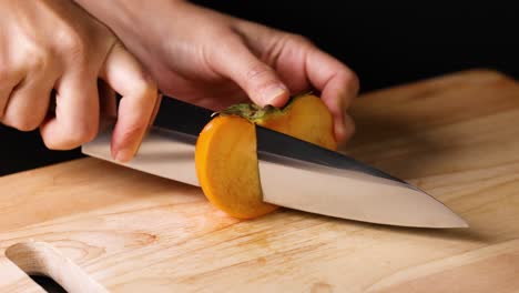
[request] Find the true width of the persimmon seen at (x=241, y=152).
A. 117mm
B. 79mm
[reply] B. 79mm
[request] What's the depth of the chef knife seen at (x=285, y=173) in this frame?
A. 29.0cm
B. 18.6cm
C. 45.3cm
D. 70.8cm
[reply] D. 70.8cm
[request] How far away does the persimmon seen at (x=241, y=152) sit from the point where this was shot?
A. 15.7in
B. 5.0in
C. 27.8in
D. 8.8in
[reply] C. 27.8in
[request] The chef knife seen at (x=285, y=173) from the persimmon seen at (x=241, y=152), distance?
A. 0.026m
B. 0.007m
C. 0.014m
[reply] A. 0.026m
